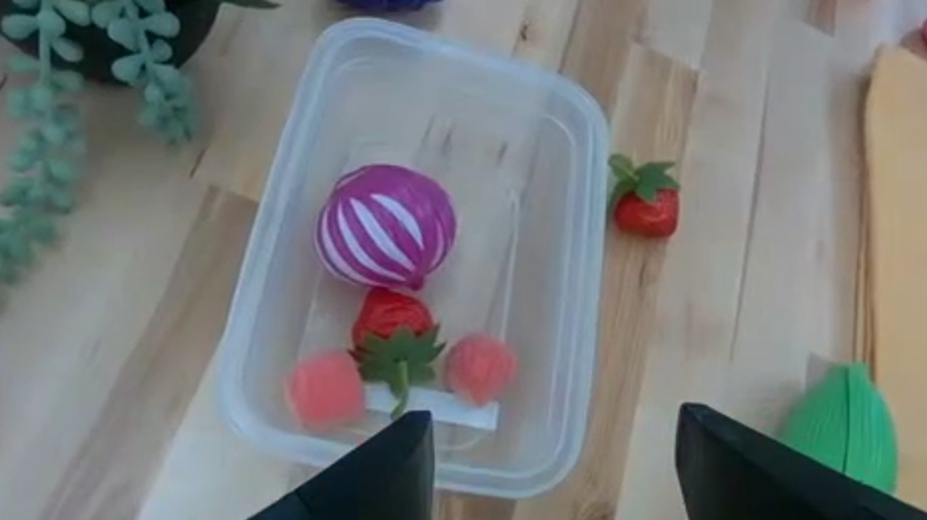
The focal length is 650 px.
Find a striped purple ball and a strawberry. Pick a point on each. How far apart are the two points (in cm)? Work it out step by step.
Striped purple ball: at (387, 218), depth ≈ 22.9 cm
Strawberry: at (642, 194), depth ≈ 29.6 cm
Difference across the image ≈ 10.8 cm
Depth difference = 29.6 - 22.9 = 6.7 cm
Straight-line distance = √(difference across the image² + depth difference²) = √(10.8² + 6.7²) = 12.7 cm
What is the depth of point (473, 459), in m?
0.262
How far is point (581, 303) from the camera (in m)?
0.241
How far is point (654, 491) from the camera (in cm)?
28.1
